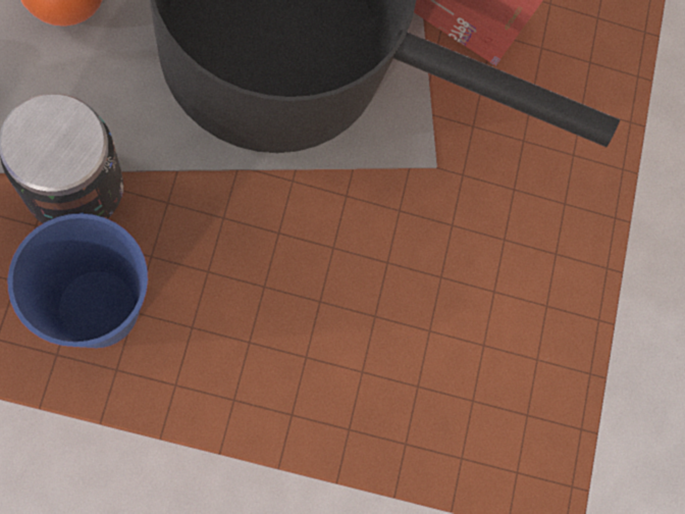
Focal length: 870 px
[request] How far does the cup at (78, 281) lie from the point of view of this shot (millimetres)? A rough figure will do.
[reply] Around 677 mm
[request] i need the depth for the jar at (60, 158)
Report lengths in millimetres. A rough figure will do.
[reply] Around 593 mm
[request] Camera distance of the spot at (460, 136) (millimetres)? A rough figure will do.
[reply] Around 760 mm
